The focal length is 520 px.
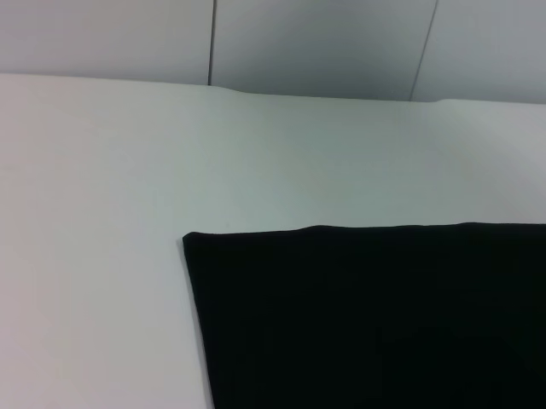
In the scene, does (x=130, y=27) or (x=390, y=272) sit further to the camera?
(x=130, y=27)

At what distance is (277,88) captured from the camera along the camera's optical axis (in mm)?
800

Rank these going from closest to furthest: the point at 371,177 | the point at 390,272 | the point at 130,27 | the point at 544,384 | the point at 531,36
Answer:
the point at 544,384 → the point at 390,272 → the point at 371,177 → the point at 130,27 → the point at 531,36

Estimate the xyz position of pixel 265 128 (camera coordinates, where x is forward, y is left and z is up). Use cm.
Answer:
(65.5, 0.2, 10.0)

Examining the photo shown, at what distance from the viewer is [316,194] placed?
0.521 metres

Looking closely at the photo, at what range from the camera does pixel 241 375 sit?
0.311 metres

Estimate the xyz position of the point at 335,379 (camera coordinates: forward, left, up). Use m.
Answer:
(0.318, -0.042, -0.105)

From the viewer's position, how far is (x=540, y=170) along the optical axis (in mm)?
655

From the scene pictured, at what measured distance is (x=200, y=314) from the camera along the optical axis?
1.145 ft

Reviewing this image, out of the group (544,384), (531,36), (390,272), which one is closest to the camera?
(544,384)

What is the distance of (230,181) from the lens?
520 millimetres

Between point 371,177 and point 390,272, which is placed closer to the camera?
point 390,272

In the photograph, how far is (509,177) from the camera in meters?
0.623

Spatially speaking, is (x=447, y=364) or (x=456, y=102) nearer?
(x=447, y=364)

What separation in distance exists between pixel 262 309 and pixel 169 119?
34.8 cm

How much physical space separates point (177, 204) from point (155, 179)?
0.166 feet

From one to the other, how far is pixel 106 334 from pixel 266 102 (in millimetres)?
477

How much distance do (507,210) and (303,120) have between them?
0.277 meters

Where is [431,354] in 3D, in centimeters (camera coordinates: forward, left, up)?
(34.8, -10.9, -9.8)

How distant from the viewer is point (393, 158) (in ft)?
2.048

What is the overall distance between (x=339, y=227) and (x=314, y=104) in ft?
1.085

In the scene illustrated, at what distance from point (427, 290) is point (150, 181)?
10.67 inches

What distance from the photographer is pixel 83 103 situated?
0.641 m
